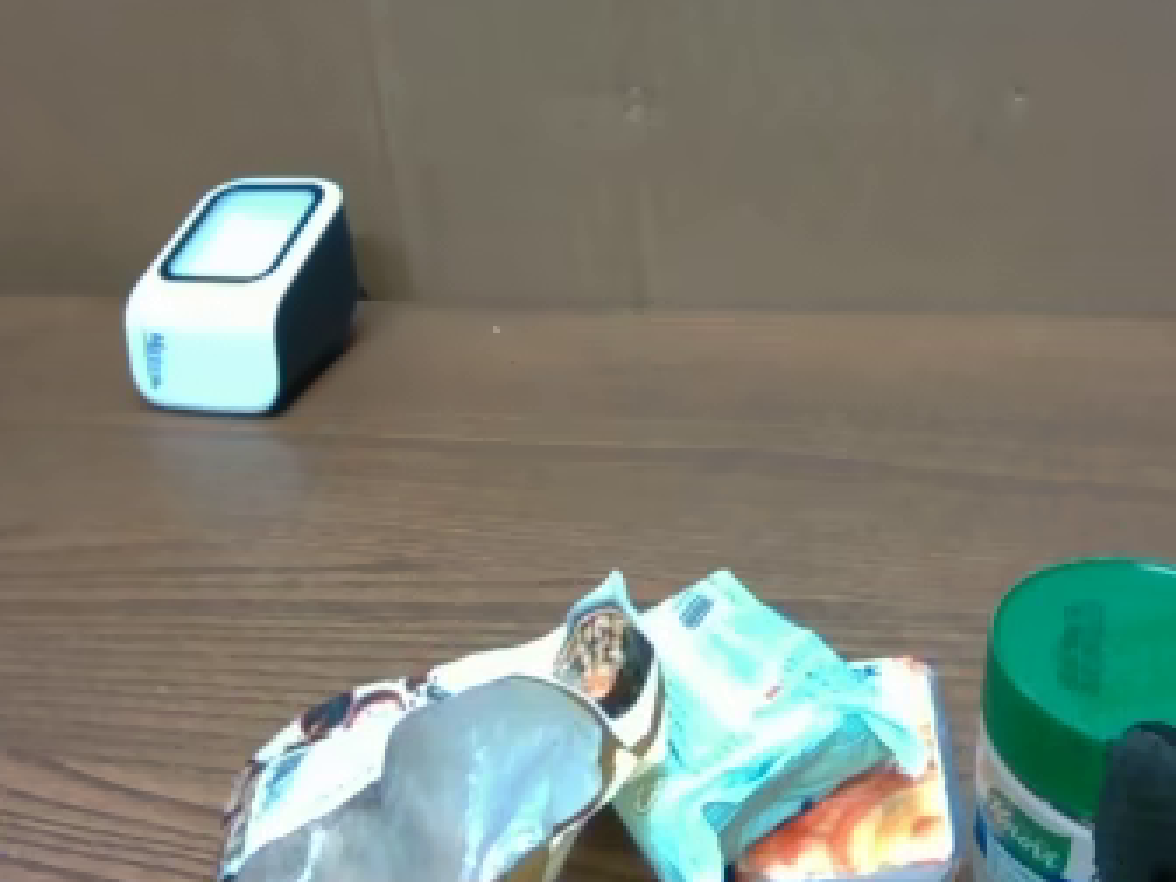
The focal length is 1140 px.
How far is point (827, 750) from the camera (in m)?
0.27
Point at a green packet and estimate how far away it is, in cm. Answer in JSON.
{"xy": [782, 722], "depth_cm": 27.7}
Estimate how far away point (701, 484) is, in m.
0.48
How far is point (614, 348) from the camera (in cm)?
60.8
